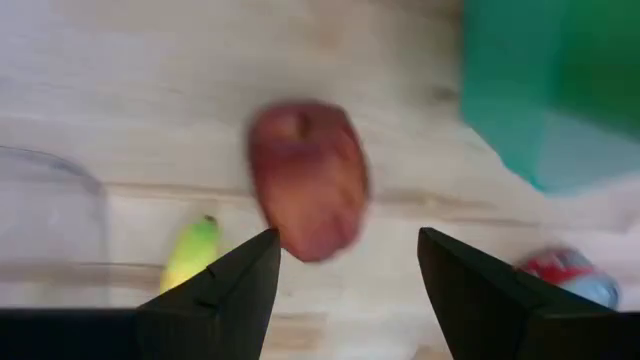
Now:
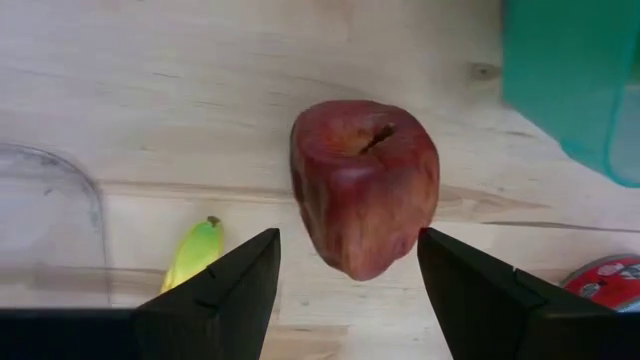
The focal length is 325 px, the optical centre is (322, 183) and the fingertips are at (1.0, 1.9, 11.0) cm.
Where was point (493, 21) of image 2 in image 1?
[453, 52]
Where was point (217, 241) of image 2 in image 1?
[213, 238]
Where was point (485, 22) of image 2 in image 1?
[446, 53]
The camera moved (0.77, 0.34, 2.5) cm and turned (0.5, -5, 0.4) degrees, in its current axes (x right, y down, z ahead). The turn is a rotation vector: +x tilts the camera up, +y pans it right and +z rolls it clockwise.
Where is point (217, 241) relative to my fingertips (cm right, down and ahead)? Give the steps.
Match in image 1: (213, 238)
Lens distortion: small
Corrected for the turn = (213, 238) rotated by (-0.5, 5, -0.4) degrees = (244, 240)
Parallax in x = 244 - 217 = 27 px
Pixels from centre = 244 - 322 = -78 px
Depth = (focal length * move right - pixels from centre * move ahead) / parallax = (325 * 0.77 - (-78) * 2.5) / 27 = (250.25 - (-195)) / 27 = 445.25 / 27 = 16.5 cm
Right of the camera = (x - centre x) * depth / focal length = (217 - 322) * 16.5 / 325 = -5.3 cm
Down from the camera = (y - centre y) * depth / focal length = (241 - 183) * 16.5 / 325 = 2.9 cm
From the fingertips = (right, down, depth) - fingertips = (-5.3, 2.9, 16.5) - (1.0, 1.9, 11.0) = (-6.3, 1.0, 5.5) cm
If I closed now, would that point be between the fingertips? no
